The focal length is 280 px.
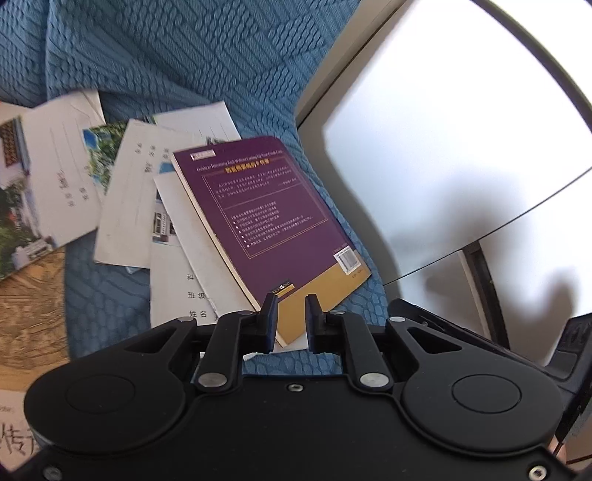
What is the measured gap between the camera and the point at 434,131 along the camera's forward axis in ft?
1.13

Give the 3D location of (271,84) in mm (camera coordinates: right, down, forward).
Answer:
(-36, -206, 357)

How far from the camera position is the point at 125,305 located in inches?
7.12

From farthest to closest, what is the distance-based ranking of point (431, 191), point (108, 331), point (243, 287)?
point (431, 191)
point (243, 287)
point (108, 331)

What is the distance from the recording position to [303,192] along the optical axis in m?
0.32

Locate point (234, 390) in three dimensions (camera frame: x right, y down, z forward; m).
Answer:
(-0.014, 0.038, 0.054)

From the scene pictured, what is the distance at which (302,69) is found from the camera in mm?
348

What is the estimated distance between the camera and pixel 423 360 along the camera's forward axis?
61mm

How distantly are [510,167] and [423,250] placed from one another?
17.5cm

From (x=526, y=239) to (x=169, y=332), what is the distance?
362 millimetres

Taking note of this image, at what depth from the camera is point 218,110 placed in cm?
33.2

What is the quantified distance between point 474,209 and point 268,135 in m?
0.30

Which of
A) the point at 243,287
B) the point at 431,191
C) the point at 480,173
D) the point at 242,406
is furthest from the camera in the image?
the point at 431,191

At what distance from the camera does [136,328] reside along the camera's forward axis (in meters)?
0.18

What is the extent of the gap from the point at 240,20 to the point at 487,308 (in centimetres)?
46.9

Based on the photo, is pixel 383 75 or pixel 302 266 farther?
pixel 383 75

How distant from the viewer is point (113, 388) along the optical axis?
4.5cm

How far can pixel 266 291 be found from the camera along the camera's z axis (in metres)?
0.24

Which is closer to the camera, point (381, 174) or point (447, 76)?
point (447, 76)

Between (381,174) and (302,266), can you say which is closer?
(302,266)

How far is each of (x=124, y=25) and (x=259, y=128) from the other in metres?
0.24

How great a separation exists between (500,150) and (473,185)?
63 mm

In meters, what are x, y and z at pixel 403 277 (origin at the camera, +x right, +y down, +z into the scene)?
(0.165, 0.078, 0.392)
